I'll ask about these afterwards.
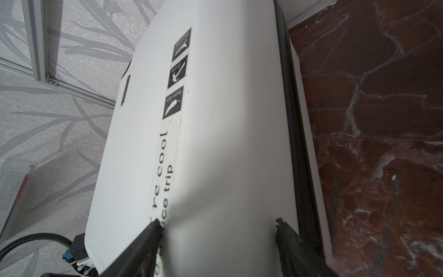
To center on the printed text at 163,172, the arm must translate left.
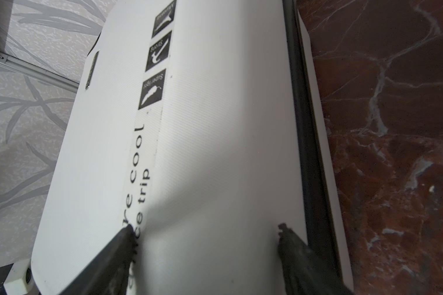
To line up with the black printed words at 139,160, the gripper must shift left.
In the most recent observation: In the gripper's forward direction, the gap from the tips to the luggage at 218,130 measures 2.2 cm.
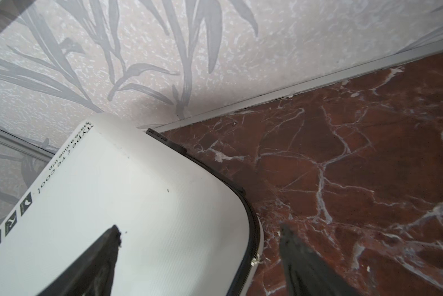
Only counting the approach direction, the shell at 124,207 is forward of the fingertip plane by 7.0 cm.
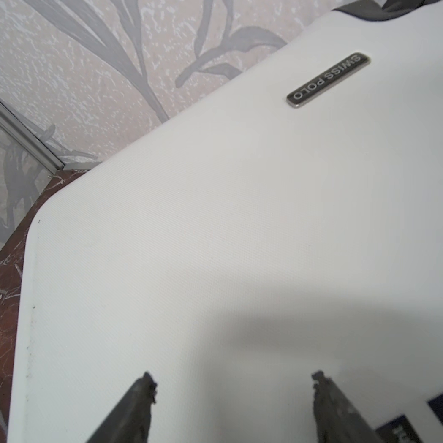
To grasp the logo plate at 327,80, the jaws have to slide right.
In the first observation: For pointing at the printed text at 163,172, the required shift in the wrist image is up.
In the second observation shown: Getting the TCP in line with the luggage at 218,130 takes 0.9 cm right and 4.2 cm up.
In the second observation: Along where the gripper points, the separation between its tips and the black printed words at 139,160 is 3.0 cm.
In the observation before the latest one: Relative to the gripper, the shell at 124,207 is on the left.
